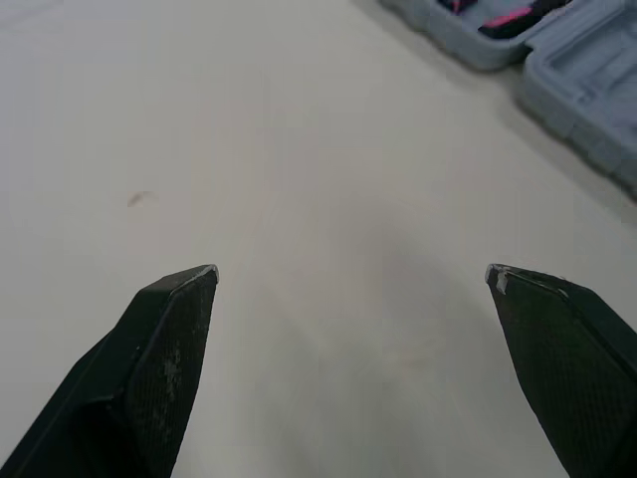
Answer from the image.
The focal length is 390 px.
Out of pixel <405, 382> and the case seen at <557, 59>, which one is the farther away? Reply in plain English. In this photo, of pixel <405, 382> and the case seen at <557, 59>, the more distant one is the case seen at <557, 59>.
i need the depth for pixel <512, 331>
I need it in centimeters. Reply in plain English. The z-distance from the camera to pixel <512, 331> is 9.0 cm.
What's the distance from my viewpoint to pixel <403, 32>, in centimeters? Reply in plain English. The camera is separated from pixel <403, 32> by 23.4 cm.
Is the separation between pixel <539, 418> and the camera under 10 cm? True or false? true
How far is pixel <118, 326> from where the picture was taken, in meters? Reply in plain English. The camera sees pixel <118, 326> at a depth of 0.064 m.
